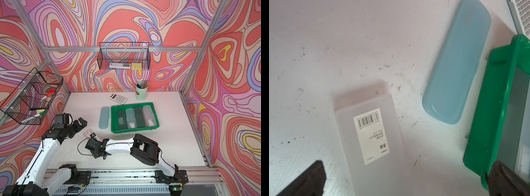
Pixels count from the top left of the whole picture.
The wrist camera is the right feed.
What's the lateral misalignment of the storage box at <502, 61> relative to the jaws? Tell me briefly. It's 17.5 cm right.
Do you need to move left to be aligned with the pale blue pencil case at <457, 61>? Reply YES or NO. NO
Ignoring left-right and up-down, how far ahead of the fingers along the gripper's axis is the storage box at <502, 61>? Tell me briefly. Approximately 22.2 cm.
